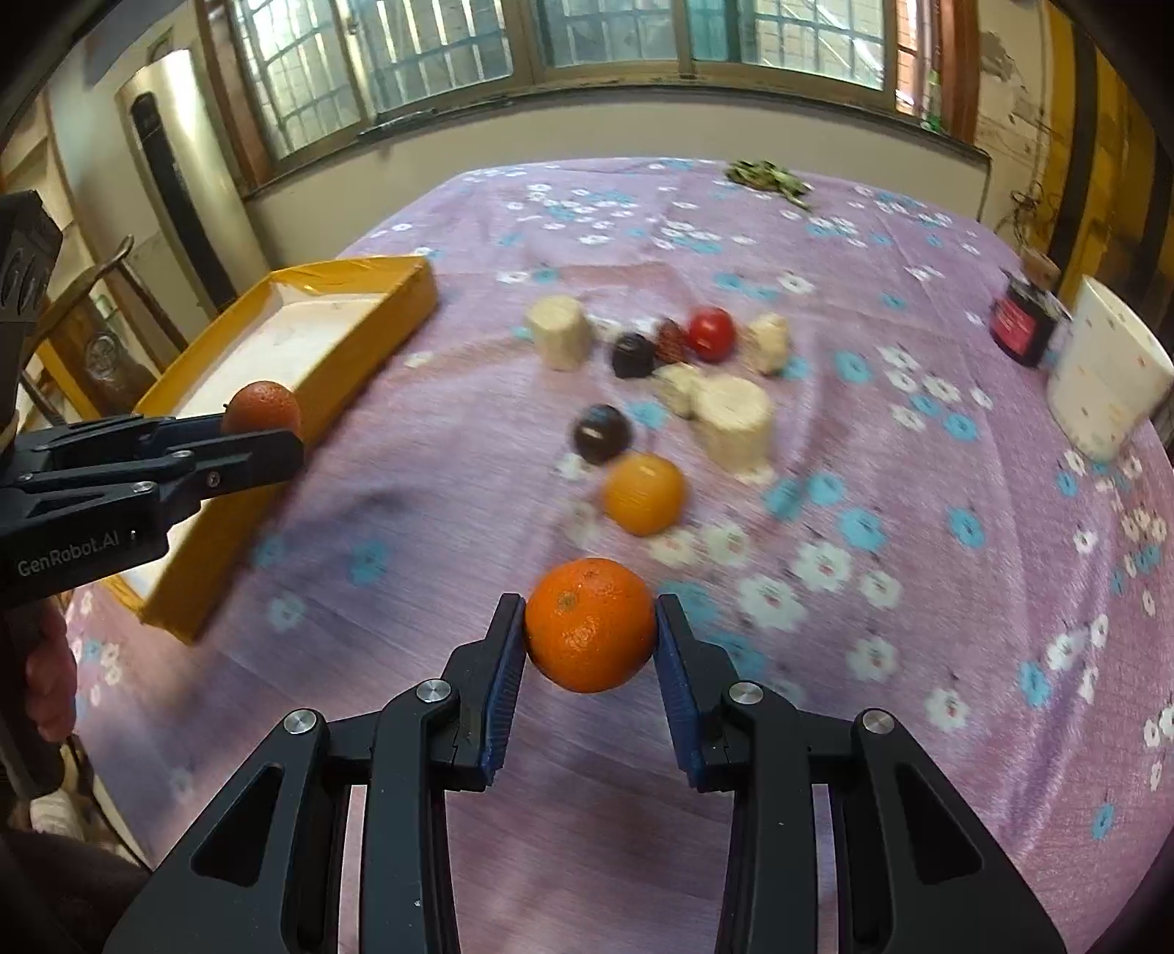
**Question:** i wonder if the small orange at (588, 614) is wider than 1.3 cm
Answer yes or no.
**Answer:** yes

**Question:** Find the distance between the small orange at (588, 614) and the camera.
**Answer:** 101 mm

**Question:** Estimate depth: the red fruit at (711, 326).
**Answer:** 221 mm

